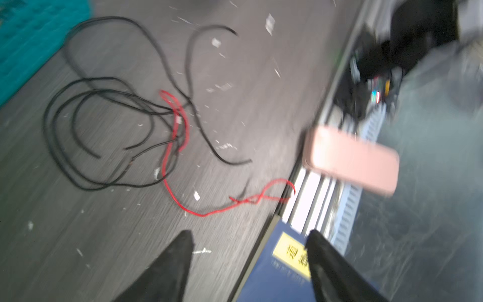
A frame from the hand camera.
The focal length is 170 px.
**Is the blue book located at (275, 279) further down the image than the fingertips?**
Yes

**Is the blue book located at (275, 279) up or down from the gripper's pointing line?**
Down

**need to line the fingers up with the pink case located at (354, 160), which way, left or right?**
Right

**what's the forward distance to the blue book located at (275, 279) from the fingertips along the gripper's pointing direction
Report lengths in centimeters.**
6.7 cm

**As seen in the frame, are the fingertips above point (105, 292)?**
Yes

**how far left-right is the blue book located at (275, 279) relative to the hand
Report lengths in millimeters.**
Right 41 mm

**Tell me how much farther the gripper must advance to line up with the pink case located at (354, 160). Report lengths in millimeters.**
180 mm

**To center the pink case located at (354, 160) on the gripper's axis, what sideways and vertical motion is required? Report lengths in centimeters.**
Right 18.3 cm / down 6.2 cm

